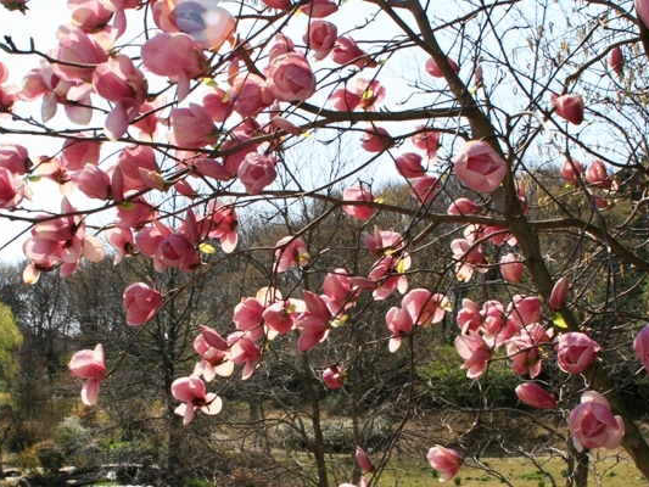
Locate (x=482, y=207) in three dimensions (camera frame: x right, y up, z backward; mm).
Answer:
(310, 70, -1517)

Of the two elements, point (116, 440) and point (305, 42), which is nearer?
point (305, 42)

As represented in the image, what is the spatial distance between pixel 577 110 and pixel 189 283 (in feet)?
2.29

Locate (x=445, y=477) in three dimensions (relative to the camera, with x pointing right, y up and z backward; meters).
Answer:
(0.20, -0.39, -1.28)

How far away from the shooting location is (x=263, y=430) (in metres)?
7.44

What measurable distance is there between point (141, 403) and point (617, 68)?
32.9 ft

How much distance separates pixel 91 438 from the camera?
473 inches

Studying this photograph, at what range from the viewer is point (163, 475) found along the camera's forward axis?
10.4 m

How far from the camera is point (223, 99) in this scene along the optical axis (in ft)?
3.28

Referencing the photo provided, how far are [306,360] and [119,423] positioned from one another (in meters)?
4.03

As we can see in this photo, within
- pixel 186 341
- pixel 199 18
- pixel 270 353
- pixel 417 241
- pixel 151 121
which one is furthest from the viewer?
pixel 186 341

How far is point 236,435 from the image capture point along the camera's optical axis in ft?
25.8

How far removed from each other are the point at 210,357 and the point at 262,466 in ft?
20.7

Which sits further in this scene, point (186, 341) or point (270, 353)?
point (186, 341)

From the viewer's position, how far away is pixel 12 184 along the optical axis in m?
0.95

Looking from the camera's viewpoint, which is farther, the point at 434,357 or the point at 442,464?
the point at 434,357

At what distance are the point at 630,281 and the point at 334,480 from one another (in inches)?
165

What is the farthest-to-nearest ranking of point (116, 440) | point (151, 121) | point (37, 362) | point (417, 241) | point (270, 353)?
point (37, 362) → point (116, 440) → point (270, 353) → point (417, 241) → point (151, 121)

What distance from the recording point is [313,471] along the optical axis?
7129mm

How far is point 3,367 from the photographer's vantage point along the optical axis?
28.2 m

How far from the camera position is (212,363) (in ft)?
4.24

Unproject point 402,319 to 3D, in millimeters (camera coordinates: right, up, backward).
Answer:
(132, -130, -1312)

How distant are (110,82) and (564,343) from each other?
593 mm
